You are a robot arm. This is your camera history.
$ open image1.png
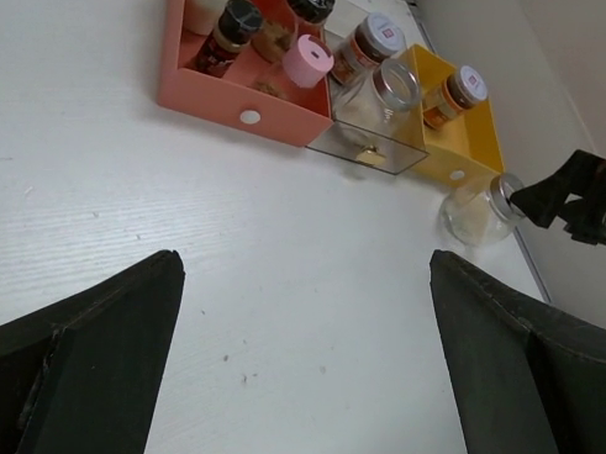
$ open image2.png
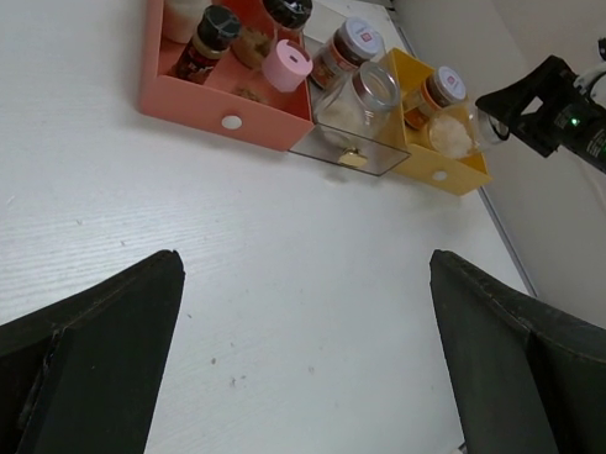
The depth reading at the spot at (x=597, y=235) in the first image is 21 inches.
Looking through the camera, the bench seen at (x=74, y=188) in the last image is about 17 inches away.
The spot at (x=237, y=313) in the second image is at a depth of 19 inches.
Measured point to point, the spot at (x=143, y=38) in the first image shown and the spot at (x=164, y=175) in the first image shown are 6 inches apart.
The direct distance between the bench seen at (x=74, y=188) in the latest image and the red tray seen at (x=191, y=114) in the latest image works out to 6 inches.
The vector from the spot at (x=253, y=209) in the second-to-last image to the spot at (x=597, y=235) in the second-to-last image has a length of 16 inches.
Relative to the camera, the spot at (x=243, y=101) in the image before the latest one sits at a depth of 20 inches.
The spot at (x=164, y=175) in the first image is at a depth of 19 inches.
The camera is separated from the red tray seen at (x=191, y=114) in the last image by 20 inches.
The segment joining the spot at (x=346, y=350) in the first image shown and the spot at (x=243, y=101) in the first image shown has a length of 11 inches.
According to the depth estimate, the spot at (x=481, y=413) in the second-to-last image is 4 inches from the camera.
